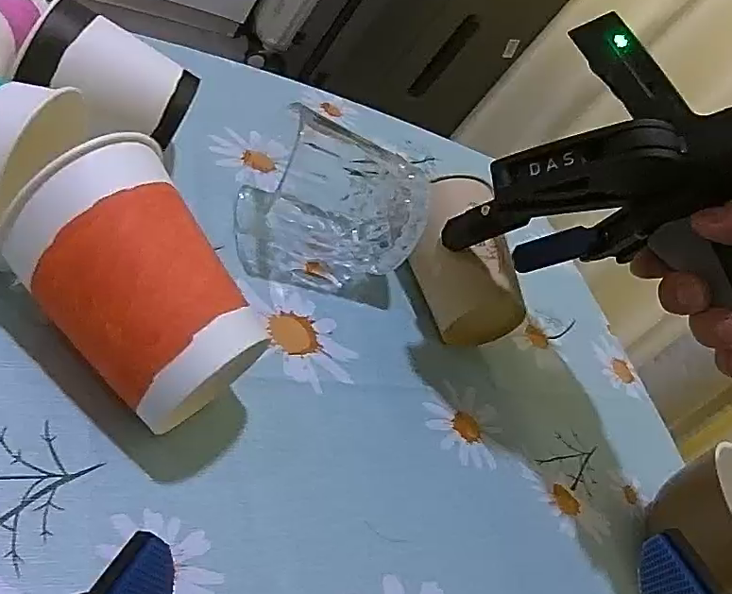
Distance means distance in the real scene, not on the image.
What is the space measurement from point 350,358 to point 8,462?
0.560 ft

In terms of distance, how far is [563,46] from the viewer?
44.33 inches

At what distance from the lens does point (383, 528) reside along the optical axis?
0.753 ft

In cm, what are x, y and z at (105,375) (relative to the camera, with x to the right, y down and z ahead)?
(-9.0, 2.4, 18.5)

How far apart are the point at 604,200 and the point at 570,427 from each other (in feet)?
0.55

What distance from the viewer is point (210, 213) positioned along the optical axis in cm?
30.4

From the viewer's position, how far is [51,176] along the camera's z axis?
173mm

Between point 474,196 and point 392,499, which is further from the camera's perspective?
point 474,196

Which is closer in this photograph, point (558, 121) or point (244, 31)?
point (558, 121)

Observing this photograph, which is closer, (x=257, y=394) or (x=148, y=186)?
(x=148, y=186)

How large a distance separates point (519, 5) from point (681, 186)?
1053 mm

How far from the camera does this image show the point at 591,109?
3.524ft

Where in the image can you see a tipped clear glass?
(331, 216)

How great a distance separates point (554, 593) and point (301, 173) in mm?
250

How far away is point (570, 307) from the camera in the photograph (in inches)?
18.71

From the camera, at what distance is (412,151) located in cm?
50.0

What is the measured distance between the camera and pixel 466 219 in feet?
0.99

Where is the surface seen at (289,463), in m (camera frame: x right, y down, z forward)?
(-0.032, 0.066, 0.228)
